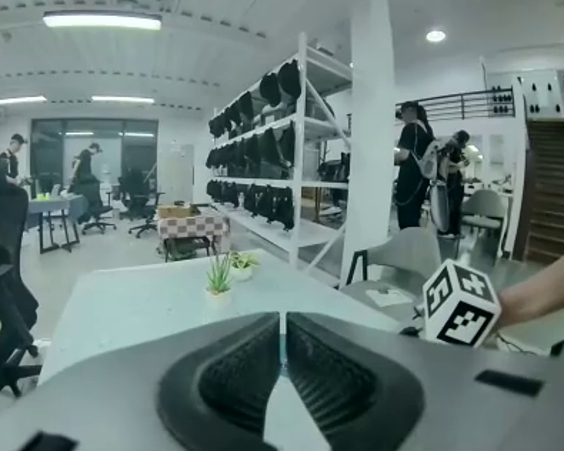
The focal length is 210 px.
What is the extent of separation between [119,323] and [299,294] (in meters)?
0.42

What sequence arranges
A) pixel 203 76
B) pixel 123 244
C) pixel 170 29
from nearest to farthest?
pixel 170 29, pixel 123 244, pixel 203 76

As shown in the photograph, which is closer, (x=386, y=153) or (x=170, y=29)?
(x=386, y=153)

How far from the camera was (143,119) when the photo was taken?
412.3cm

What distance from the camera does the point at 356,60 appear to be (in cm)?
128.1

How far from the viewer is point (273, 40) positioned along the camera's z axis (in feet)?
7.38

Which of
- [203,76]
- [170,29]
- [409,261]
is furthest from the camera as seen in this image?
[203,76]

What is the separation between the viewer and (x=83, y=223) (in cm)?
335.2

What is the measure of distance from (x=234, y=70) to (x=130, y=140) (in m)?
2.98

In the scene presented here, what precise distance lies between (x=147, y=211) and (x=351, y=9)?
4.23 meters

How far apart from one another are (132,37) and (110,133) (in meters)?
2.78

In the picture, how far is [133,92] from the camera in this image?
3.53 m

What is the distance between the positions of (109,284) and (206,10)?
2831 millimetres

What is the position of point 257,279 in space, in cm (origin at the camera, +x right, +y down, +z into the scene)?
(-7.0, 15.7, 62.0)

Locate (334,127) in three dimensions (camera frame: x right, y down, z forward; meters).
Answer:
(0.381, -0.695, 1.417)

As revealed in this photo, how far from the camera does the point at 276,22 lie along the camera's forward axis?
190.1cm

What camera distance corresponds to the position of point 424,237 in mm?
1185

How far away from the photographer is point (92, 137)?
12.085 feet

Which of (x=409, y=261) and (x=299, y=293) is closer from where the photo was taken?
(x=299, y=293)

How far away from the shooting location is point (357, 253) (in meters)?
1.30

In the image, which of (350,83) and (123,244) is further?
(123,244)

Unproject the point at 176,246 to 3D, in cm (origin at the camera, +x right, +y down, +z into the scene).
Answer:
(-113.5, 23.7, 218.7)

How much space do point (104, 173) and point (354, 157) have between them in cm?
528.1
